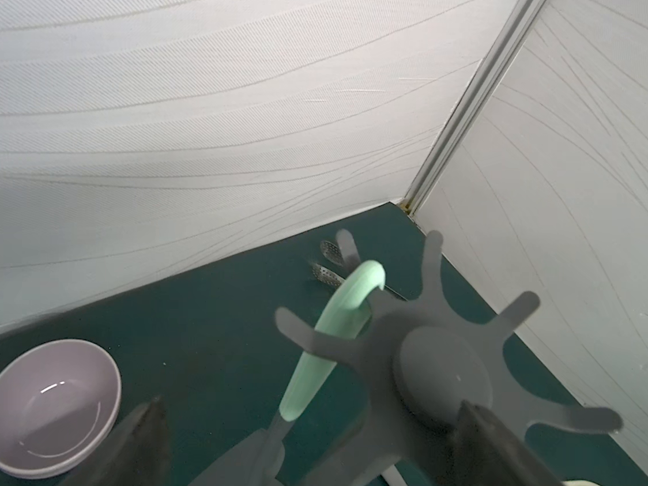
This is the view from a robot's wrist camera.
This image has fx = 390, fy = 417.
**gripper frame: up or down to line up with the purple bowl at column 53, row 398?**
down

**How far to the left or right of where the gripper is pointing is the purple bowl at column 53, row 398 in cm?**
26.5 to the left

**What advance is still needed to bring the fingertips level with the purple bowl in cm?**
21.3

